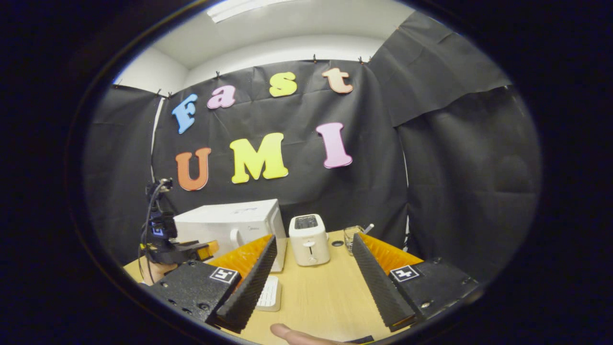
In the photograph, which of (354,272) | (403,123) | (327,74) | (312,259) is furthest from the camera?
(327,74)

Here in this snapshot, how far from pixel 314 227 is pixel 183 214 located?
563 millimetres

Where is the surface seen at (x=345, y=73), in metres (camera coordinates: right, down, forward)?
(0.286, -0.910, 0.925)

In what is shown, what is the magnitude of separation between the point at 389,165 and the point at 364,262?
36.29 inches

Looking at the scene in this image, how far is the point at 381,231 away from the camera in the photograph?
2.917 feet

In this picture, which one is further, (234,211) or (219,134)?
(219,134)

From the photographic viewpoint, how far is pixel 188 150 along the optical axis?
81.3 cm

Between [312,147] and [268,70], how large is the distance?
85.4 centimetres

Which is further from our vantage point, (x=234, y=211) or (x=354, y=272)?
(x=234, y=211)

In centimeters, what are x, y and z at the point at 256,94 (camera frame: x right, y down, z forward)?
(-37.5, -66.3, 92.1)

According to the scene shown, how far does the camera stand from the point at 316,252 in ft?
1.563

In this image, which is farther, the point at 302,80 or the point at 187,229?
the point at 302,80

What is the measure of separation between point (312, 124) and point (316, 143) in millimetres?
144

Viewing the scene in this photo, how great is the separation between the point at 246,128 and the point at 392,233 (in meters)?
1.283

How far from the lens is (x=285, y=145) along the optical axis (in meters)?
0.914

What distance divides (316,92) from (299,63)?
1.329 feet

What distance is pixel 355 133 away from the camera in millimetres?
902

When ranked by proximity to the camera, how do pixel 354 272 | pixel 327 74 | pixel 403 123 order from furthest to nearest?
pixel 327 74
pixel 403 123
pixel 354 272

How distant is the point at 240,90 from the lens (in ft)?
2.984

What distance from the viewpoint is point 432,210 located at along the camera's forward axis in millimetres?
622

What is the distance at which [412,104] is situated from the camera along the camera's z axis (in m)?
0.636

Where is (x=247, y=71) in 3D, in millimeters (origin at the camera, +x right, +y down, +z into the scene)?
(-499, -976, 912)

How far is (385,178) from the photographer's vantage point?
0.883 metres
